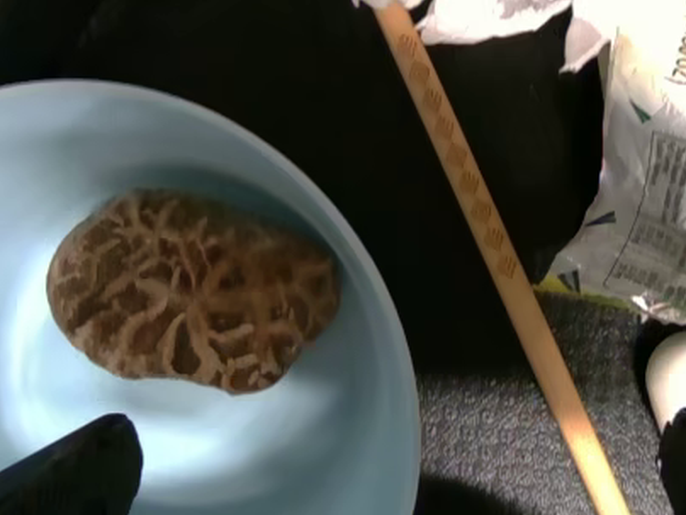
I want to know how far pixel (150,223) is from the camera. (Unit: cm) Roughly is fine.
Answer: Approximately 12 centimeters.
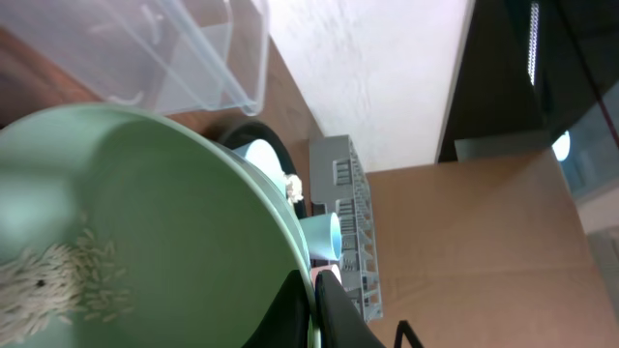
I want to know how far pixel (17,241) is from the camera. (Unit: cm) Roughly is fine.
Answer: Approximately 11 centimeters.
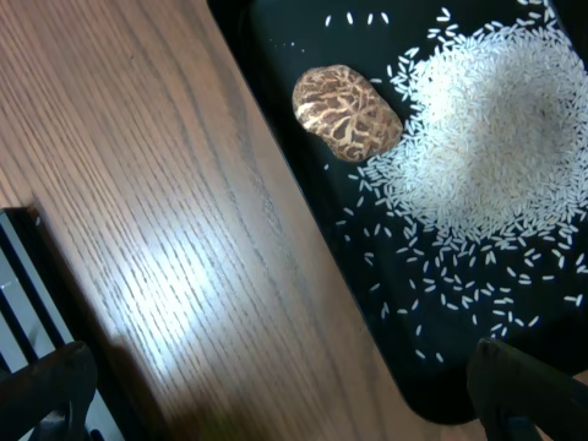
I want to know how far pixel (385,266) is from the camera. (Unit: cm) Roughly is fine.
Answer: Approximately 24 centimeters.
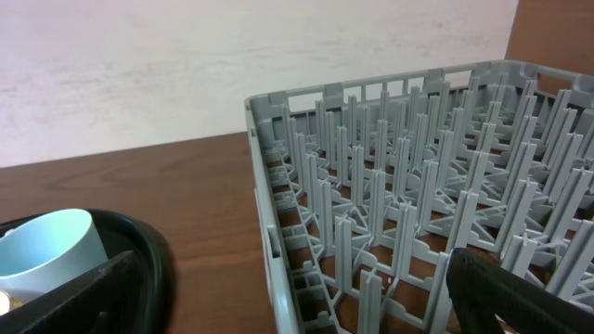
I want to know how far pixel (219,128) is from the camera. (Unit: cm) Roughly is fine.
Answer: Approximately 60 centimeters.
